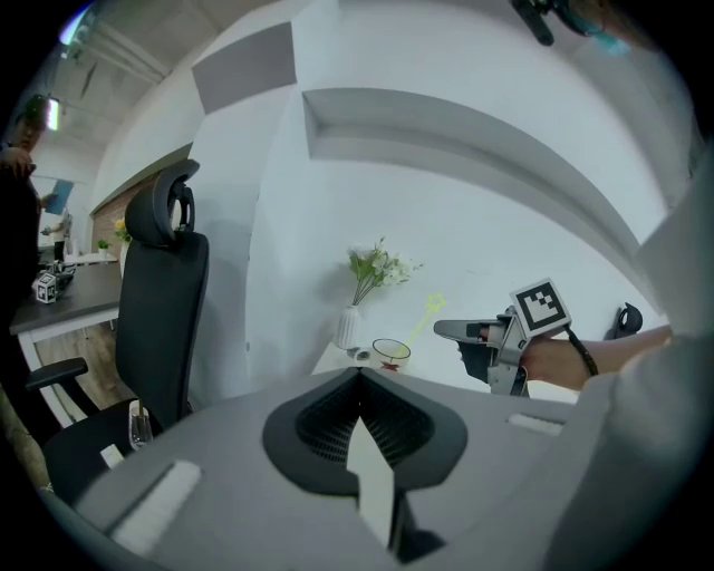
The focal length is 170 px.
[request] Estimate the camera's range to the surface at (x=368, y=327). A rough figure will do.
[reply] From the look of it, the surface at (x=368, y=327) is 522 mm from the camera.
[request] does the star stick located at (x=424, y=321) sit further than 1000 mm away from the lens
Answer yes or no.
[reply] No.
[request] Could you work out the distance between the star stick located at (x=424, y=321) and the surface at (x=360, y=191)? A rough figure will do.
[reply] The direct distance between the star stick located at (x=424, y=321) and the surface at (x=360, y=191) works out to 452 mm.
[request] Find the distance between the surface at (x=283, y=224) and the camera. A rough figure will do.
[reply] The camera sees the surface at (x=283, y=224) at a depth of 445 mm.
